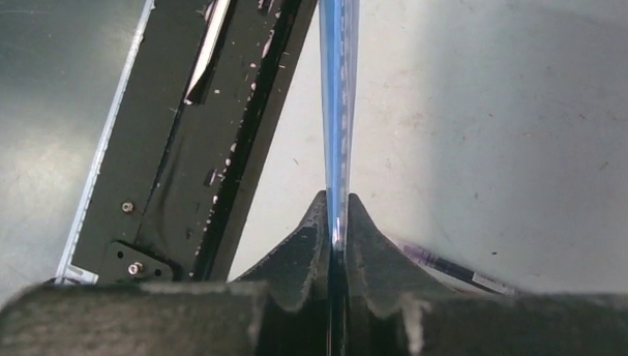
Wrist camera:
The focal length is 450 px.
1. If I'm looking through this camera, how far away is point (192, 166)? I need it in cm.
Around 39.0 centimeters.
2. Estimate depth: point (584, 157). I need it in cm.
It's roughly 30.4 centimeters from the lens.
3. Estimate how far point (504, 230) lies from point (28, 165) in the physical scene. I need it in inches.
They're about 16.9 inches apart.
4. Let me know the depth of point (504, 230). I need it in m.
Roughly 0.320 meters.
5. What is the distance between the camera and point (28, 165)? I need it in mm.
Estimated at 439 millimeters.
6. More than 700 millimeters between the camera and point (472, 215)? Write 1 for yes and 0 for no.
0
